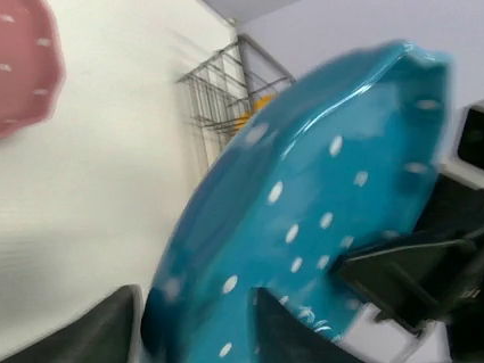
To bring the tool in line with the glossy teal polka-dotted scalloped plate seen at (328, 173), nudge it right.
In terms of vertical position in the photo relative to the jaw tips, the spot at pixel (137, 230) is further up.
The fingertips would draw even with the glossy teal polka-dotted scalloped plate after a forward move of 67 mm.
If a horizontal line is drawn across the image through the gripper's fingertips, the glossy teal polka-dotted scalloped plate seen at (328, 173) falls above it.
